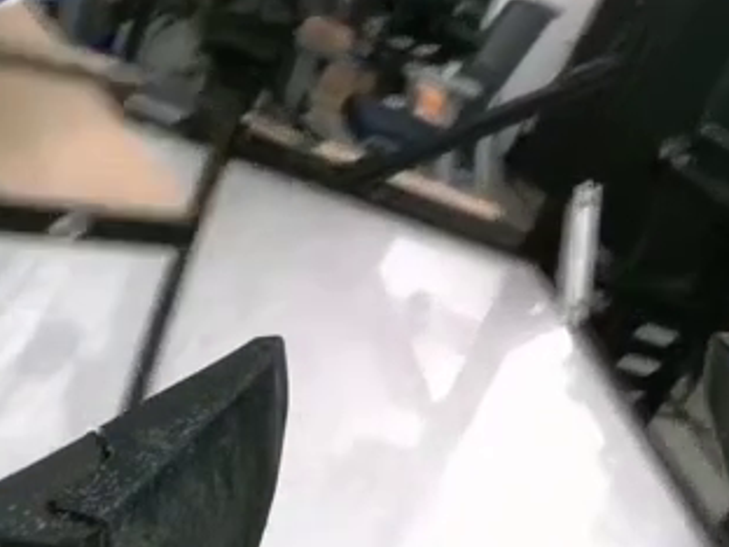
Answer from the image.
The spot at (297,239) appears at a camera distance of sixty-four centimetres.
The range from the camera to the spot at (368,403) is forty-six centimetres.
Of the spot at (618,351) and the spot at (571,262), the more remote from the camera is the spot at (618,351).
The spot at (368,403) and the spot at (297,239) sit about twenty-two centimetres from each other.
